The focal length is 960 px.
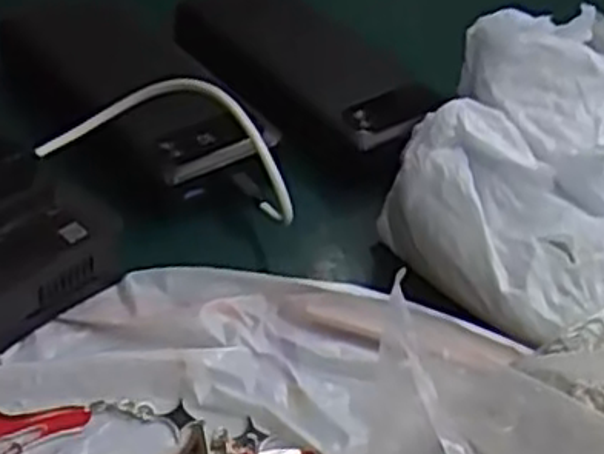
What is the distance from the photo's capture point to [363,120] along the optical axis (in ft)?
1.533

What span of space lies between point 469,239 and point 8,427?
7.60 inches

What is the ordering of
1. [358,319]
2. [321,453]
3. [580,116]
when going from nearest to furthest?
1. [321,453]
2. [358,319]
3. [580,116]

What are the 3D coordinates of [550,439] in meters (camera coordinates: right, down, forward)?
(0.084, 0.072, 0.326)

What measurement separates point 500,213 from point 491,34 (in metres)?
0.112

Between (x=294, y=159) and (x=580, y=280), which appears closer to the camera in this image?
(x=580, y=280)

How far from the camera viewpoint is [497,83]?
17.75 inches

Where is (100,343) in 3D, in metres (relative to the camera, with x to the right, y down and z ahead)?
(-0.078, 0.045, 0.364)

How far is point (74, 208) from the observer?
0.379 m

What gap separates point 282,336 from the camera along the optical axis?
379mm

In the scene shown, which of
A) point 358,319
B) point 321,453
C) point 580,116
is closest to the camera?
point 321,453

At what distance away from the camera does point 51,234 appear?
0.371m

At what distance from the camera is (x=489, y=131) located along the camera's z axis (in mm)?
402

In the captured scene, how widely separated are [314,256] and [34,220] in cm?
13.3

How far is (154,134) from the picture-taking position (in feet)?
1.392

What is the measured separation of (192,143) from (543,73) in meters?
0.159

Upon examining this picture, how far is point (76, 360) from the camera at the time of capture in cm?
35.4

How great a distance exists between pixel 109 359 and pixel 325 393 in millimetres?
84

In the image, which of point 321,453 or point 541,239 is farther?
point 541,239

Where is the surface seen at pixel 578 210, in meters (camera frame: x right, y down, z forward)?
(0.114, -0.006, 0.404)

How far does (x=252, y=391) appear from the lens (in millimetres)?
362

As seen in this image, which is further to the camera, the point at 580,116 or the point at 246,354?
the point at 580,116

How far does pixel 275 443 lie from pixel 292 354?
0.044m
